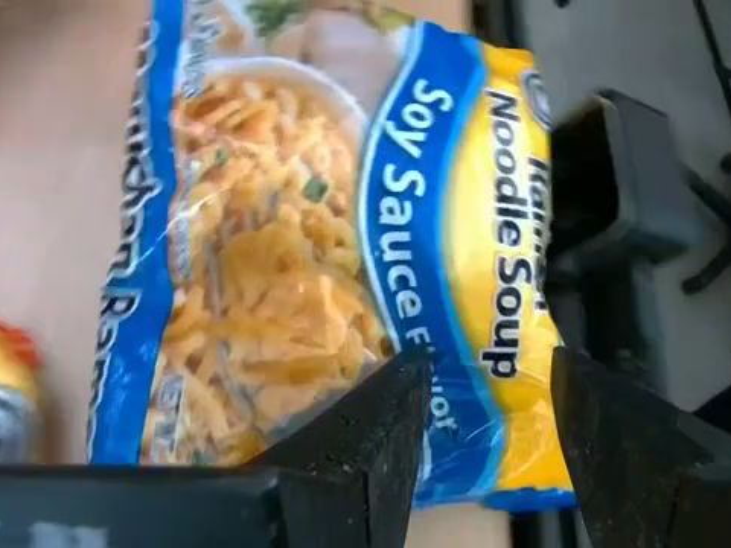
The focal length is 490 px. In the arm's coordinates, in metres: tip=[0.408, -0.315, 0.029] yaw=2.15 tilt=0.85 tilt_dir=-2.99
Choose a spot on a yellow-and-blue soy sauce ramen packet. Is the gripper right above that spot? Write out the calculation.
Yellow-and-blue soy sauce ramen packet: pixel (329, 261)
Spot straight below the gripper: (465, 374)
Gap right in the picture ≈ -0.034 m
Gap up in the picture ≈ 0.022 m
Picture right, in the arm's axes = (cos(yaw), sin(yaw)) = (cos(2.15), sin(2.15)) = (-0.547, 0.837)
Picture up, in the arm's axes = (-sin(yaw), cos(yaw)) = (-0.837, -0.547)
Move = gap right × picture right + gap up × picture up = -0.034 × (-0.547, 0.837) + 0.022 × (-0.837, -0.547) = (0.000, -0.040) m
New position = tip + move = (0.408, -0.315) + (0.000, -0.040) = (0.408, -0.355) m
Length of the move = √(0.000² + (-0.040)²) = 0.040 m
Lined up (within 0.02 m)? 0.040 ≥ 0.02, so no
